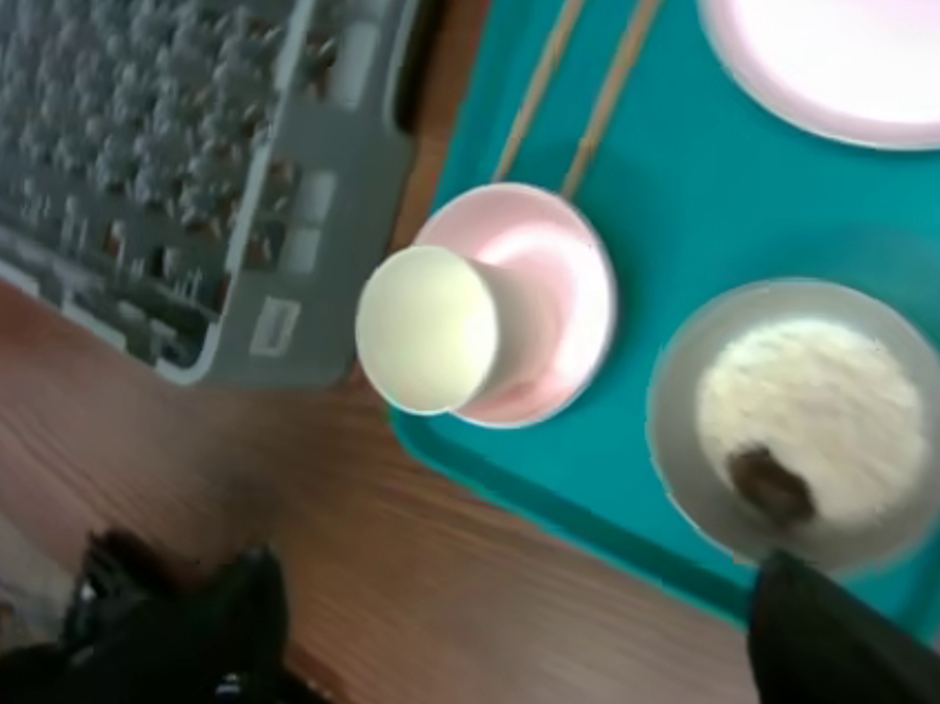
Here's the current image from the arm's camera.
How far forward of the tool tip is the thin wooden chopstick at pixel 572,5, along the tool axis in meters? Roughly is fine.
=> approximately 0.35 m
How far is the teal tray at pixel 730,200 from my fingertips in meters? Roughly is fine.
=> approximately 0.29 m
By how much, and which way, is the thin wooden chopstick at pixel 572,5 off to the side of the gripper in meters? Roughly is fine.
=> 0.03 m right
Does the hand have to go higher or lower in its camera image to point at the thin wooden chopstick at pixel 572,5?
=> up
Along the approach vector, what's the offset from the TCP to the white cup in meters? Roughly is fine.
=> approximately 0.22 m
